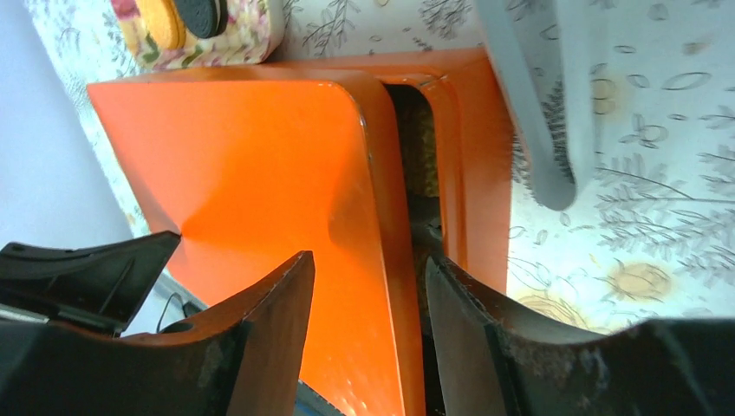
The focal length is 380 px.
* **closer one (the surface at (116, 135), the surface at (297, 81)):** the surface at (297, 81)
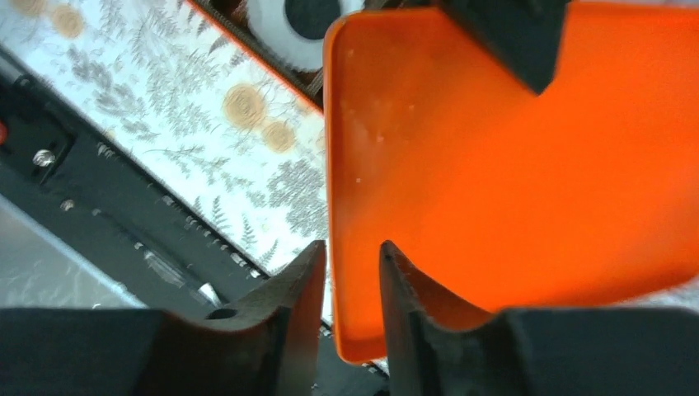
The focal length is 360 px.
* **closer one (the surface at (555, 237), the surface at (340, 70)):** the surface at (340, 70)
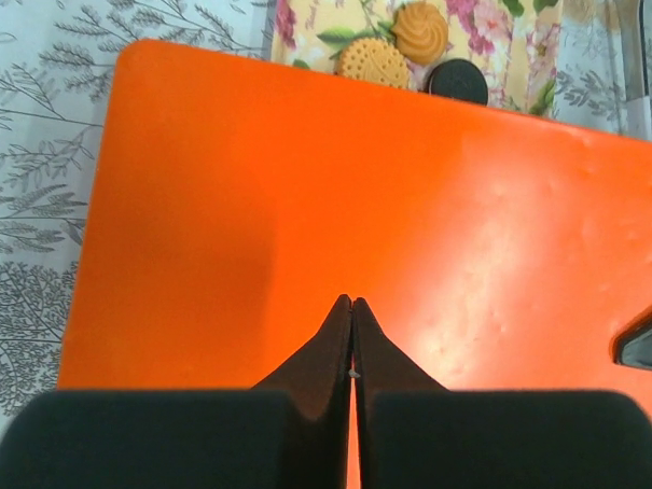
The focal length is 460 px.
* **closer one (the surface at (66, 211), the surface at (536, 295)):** the surface at (536, 295)
